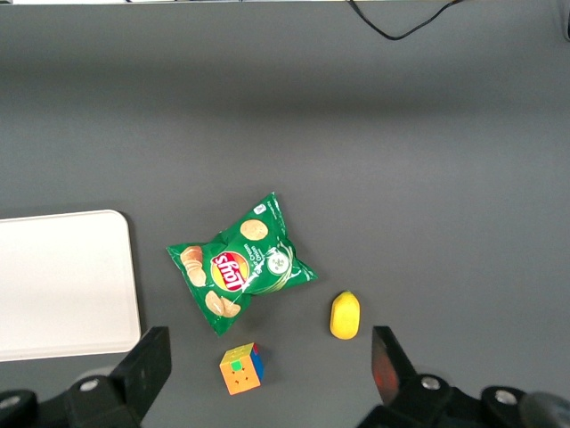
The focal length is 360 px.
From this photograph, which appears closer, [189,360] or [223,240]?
[223,240]

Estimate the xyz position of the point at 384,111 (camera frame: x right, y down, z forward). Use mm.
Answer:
(155, -166, 586)

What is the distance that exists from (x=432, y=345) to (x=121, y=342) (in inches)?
21.86

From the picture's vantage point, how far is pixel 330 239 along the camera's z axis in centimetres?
60.7

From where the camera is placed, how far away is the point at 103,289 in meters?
0.63

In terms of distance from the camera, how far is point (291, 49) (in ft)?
1.90

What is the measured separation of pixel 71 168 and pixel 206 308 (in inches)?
13.09

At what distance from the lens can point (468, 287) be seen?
613 mm

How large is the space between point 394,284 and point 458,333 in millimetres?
143

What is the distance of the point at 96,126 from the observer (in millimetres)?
598

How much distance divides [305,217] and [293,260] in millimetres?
80

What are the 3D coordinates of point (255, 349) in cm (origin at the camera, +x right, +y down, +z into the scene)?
(-6.1, 23.9, 61.6)

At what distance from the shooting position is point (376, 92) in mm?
583

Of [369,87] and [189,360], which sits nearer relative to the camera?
[369,87]

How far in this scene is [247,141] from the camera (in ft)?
1.95

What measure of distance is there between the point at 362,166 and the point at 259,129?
18.4 cm

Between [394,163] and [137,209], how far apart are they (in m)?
0.45

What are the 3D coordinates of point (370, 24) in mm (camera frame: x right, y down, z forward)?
(129, -300, 570)

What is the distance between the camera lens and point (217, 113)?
1.940 feet

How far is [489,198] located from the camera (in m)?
0.60

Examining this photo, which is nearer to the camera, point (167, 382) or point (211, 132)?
point (211, 132)
